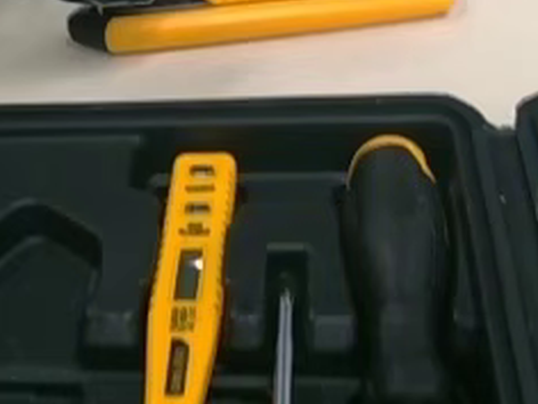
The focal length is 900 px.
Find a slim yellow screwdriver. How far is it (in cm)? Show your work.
Position in the image: (183, 329)
Endpoints: (145, 383), (206, 392)
Apparent size = √((206 − 145)² + (392 − 383)²) = 62 px
Real size ≈ 1.4 cm
Depth = focal length × real size / apparent size = 900 × 1.4 / 62 = 20.3 cm
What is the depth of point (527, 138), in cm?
23.0
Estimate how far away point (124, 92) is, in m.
0.295
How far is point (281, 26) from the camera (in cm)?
31.0
